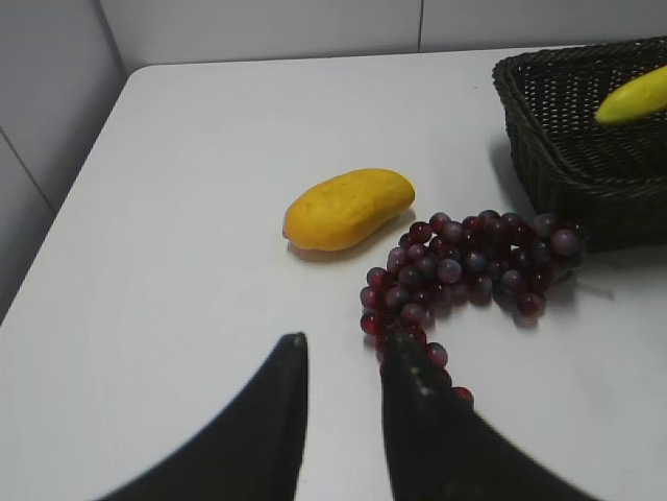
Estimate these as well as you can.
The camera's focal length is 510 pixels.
(1) please estimate depth for the surface at (233, 221)
Report lengths in m. Round it.
Solution: The depth is 0.47 m.
(2) please estimate depth for the surface at (627, 305)
Report lengths in m. Round it.
Solution: The depth is 0.40 m.
(3) please estimate depth for the surface at (205, 200)
Report lengths in m. Round it.
Solution: The depth is 0.50 m.
(4) please estimate depth for the surface at (127, 169)
Report lengths in m. Round it.
Solution: The depth is 0.53 m.
(5) please estimate depth for the surface at (557, 435)
Report lengths in m. Round it.
Solution: The depth is 0.34 m.
